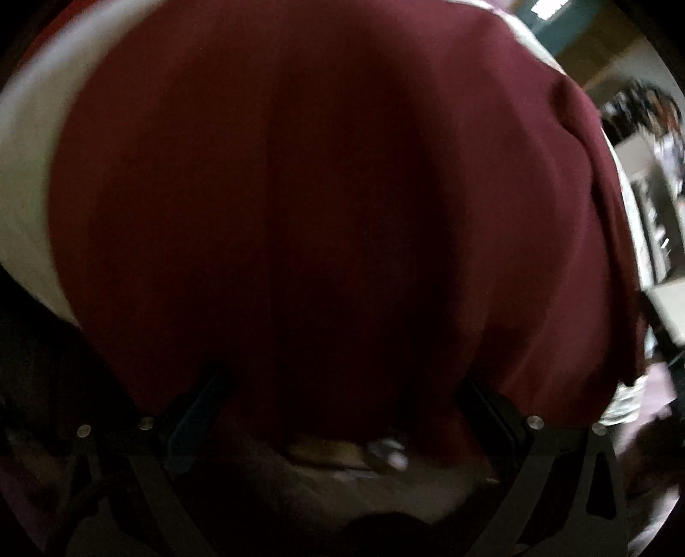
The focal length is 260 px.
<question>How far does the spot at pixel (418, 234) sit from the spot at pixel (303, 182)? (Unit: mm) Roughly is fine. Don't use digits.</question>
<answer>forty-one millimetres</answer>
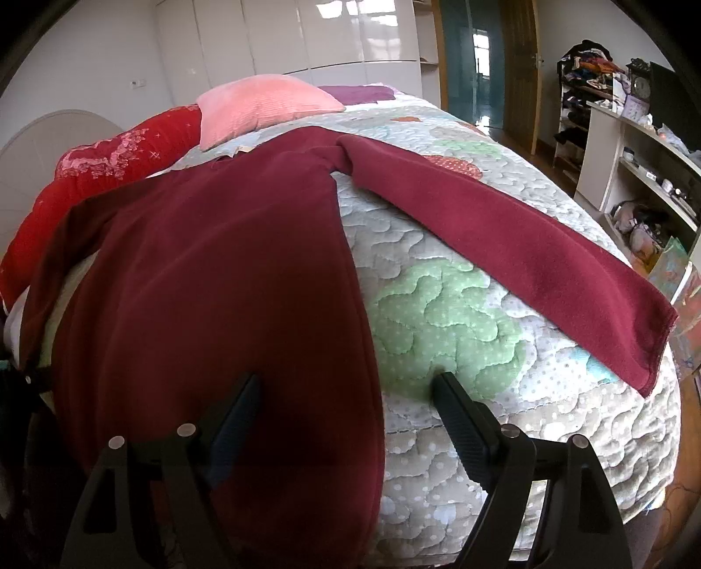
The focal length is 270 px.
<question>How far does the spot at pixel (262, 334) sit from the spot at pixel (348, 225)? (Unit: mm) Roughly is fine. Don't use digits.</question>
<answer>one hundred six millimetres</answer>
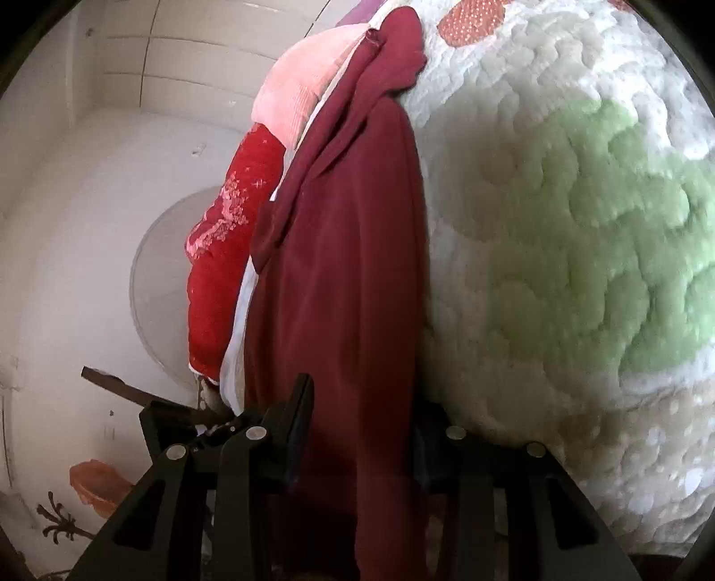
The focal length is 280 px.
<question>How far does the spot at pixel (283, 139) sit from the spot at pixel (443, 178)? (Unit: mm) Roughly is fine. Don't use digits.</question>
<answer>six hundred seventy-three millimetres</answer>
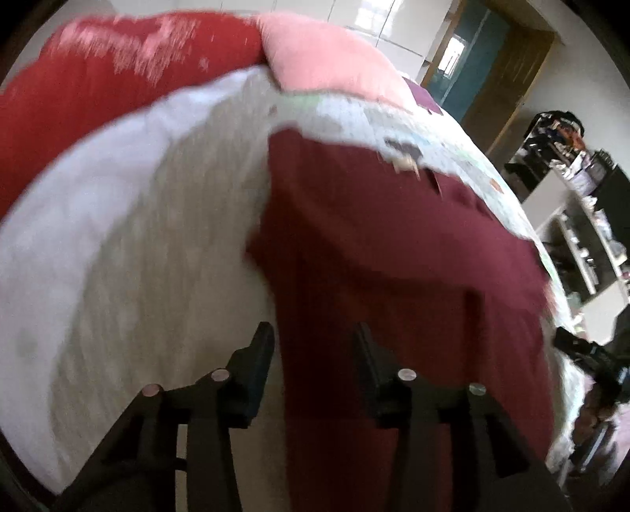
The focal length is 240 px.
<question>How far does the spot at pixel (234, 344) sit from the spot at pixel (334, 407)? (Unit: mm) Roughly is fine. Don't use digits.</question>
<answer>seventy-one millimetres</answer>
